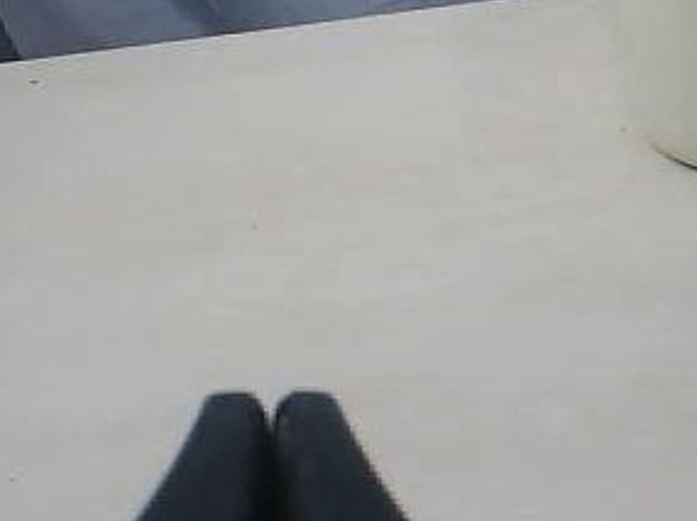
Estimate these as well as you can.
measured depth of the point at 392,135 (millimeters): 566
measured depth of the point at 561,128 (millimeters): 552
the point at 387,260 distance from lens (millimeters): 482
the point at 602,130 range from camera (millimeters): 545
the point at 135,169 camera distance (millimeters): 564
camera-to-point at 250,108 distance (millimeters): 603
